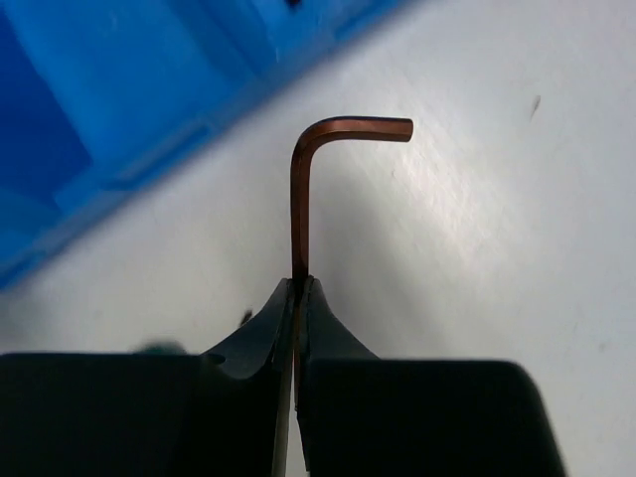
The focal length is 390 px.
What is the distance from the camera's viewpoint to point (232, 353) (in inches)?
3.12

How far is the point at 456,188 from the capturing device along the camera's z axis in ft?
0.790

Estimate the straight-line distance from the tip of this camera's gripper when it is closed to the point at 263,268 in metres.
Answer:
0.121

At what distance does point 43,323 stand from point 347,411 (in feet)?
1.152

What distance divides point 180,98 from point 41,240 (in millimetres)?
126

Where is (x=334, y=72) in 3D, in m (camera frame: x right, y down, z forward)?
(0.010, -0.108, 0.244)

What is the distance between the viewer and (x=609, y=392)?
9.36 inches

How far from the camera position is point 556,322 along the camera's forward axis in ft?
0.784

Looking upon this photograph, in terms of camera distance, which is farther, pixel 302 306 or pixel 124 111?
pixel 124 111

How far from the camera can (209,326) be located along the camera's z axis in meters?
0.278

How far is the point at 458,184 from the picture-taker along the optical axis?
24.1 cm

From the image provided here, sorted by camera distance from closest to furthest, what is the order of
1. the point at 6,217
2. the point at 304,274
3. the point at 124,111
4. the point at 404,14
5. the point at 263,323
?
the point at 263,323 → the point at 304,274 → the point at 6,217 → the point at 404,14 → the point at 124,111

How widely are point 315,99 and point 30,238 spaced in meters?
0.193

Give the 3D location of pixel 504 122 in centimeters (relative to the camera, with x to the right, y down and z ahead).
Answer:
(11.2, -7.3, 23.3)

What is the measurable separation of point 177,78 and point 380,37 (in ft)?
0.448

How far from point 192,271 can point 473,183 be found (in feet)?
0.646

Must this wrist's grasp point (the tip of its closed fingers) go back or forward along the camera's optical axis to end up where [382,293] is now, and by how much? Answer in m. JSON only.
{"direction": "forward", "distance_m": 0.105}

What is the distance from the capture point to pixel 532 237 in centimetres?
23.6

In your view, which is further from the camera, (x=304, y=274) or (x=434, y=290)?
(x=434, y=290)

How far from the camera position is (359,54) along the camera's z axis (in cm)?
24.0

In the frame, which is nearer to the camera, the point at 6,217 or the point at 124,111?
the point at 6,217

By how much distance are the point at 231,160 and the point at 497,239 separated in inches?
7.07

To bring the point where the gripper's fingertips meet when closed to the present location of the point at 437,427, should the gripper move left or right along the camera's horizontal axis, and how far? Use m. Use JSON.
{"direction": "right", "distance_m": 0.016}

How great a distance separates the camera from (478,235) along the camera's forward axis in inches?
9.51

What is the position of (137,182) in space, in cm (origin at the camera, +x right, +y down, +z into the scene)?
(-11.2, -3.9, 24.0)

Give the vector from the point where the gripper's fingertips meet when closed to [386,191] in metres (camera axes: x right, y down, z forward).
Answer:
(0.049, -0.050, 0.099)

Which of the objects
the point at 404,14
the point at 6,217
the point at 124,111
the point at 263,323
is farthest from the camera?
the point at 124,111
